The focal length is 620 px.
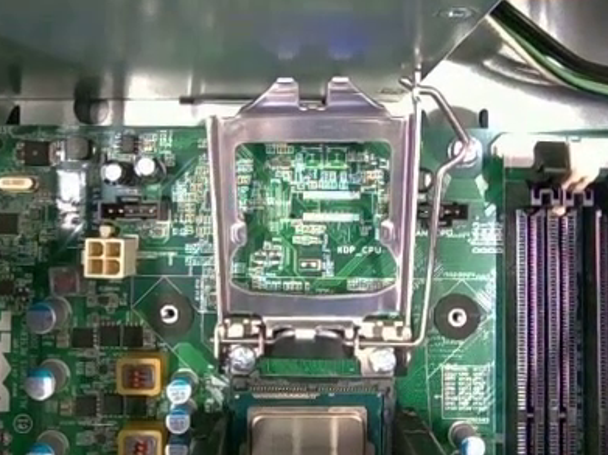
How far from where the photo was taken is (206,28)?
0.338 feet

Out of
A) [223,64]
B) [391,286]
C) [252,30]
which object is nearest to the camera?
[252,30]

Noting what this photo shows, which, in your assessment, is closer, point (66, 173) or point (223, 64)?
point (223, 64)

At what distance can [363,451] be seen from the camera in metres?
0.158

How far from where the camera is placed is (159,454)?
0.160 m

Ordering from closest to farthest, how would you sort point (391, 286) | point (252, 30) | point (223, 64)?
point (252, 30) → point (223, 64) → point (391, 286)

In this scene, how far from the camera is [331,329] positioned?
0.516ft

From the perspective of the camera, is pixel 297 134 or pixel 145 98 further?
pixel 145 98

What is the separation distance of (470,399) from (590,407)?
3.0 centimetres

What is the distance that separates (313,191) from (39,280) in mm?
76

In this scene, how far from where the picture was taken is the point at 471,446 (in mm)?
157

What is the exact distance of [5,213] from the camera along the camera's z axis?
16.1 centimetres

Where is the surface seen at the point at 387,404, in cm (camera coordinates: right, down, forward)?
(2.1, 4.5, 16.0)

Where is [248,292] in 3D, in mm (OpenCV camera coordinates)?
(-15, 17, 160)

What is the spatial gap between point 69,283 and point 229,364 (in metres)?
0.046

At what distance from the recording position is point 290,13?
0.095 m

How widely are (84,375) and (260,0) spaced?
11.5 cm

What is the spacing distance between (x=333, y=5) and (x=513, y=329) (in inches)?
4.20

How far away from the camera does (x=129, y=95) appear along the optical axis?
0.533 ft

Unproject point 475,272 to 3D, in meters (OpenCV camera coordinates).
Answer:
(0.045, 0.012, 0.164)

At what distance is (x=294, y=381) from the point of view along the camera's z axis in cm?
15.9

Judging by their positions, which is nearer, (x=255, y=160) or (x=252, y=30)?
(x=252, y=30)

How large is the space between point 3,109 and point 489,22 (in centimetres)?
13.2
